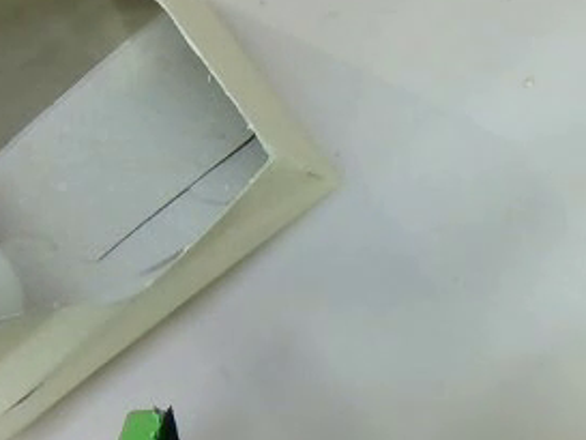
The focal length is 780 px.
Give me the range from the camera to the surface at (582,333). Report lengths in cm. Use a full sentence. The distance from the camera to the surface at (582,333) is 22.4 centimetres.
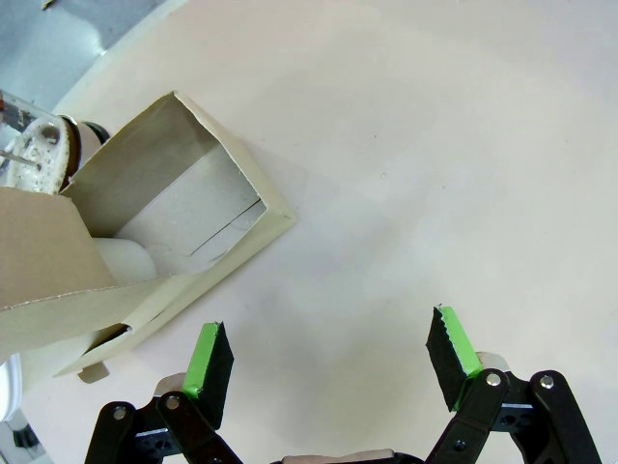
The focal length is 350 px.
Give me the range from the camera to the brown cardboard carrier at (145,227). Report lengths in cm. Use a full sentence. The distance from the camera to the brown cardboard carrier at (145,227) is 26.2 centimetres.
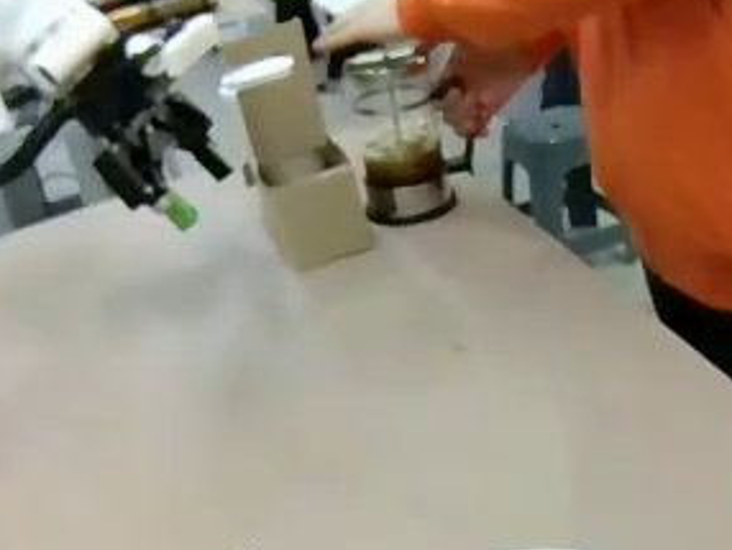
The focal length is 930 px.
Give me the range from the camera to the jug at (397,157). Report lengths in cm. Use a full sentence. The distance from the camera to the jug at (397,157) is 96.4 centimetres.
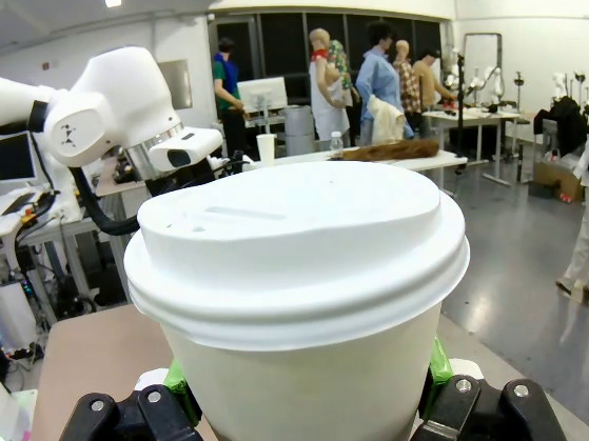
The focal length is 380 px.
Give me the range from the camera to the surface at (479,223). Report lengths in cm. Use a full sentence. The distance from the camera to the surface at (479,223) is 327.6 centimetres.
